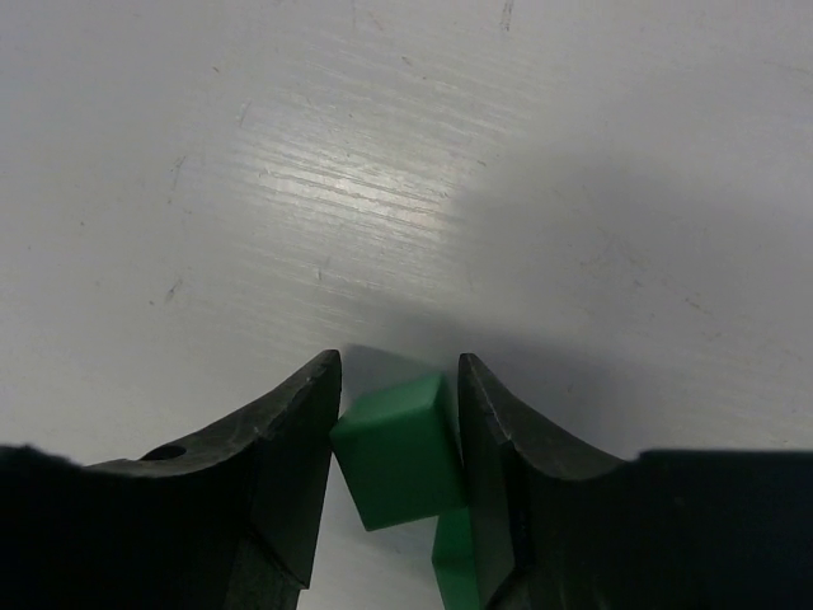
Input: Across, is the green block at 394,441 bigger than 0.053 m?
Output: No.
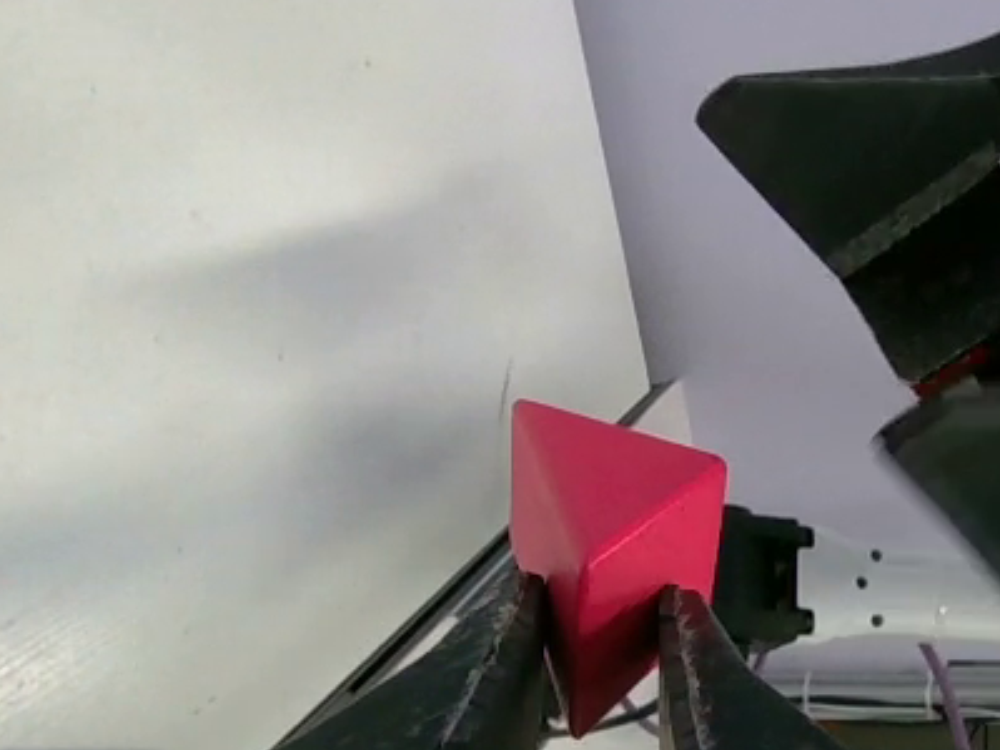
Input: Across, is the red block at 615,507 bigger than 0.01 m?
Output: Yes.
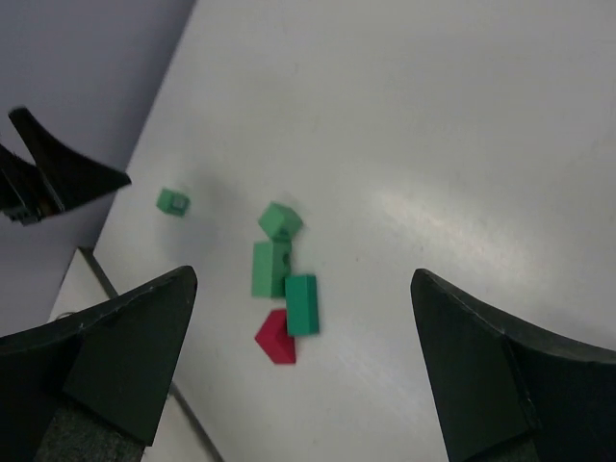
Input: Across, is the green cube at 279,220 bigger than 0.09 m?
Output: No.
